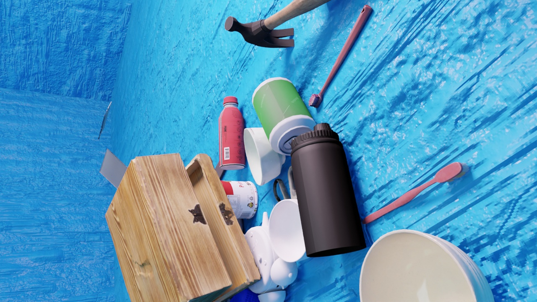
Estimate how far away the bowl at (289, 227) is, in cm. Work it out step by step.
Opposite edges: (281, 200), (291, 262)
Real span ≈ 10.8 cm
Span in the image = √((291 − 281)² + (262 − 200)²) = 63 px
Focal length ≈ 380 px
Depth = focal length × real span / span in the image = 380 × 10.8 / 63 = 65.1 cm
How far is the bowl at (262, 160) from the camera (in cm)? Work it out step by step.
Opposite edges: (247, 127), (268, 182)
Real span ≈ 11.5 cm
Span in the image = √((268 − 247)² + (182 − 127)²) = 59 px
Depth = focal length × real span / span in the image = 380 × 11.5 / 59 = 74.1 cm
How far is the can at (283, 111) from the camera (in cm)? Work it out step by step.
Opposite edges: (254, 91), (290, 155)
Real span ≈ 13.4 cm
Span in the image = √((290 − 254)² + (155 − 91)²) = 73 px
Depth = focal length × real span / span in the image = 380 × 13.4 / 73 = 69.8 cm
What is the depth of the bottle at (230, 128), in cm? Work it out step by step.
Opposite edges: (230, 96), (232, 170)
Real span ≈ 17.9 cm
Span in the image = √((232 − 230)² + (170 − 96)²) = 74 px
Depth = focal length × real span / span in the image = 380 × 17.9 / 74 = 91.9 cm
